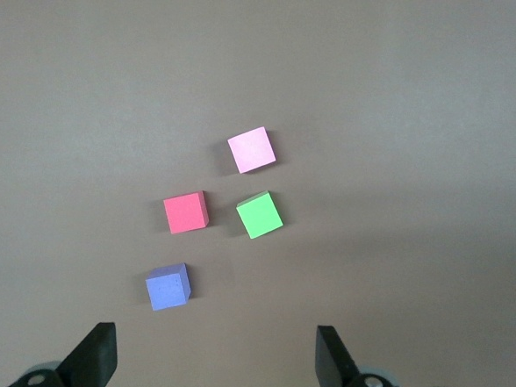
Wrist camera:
**how far r the fingers from the green block @ (257, 211)**
418mm

**does the gripper need to shift left to line up with the pink block @ (187, 214)**
yes

**What is the depth gap between the gripper fingertips and the pink block @ (187, 214), along the approach direction only?**
418mm

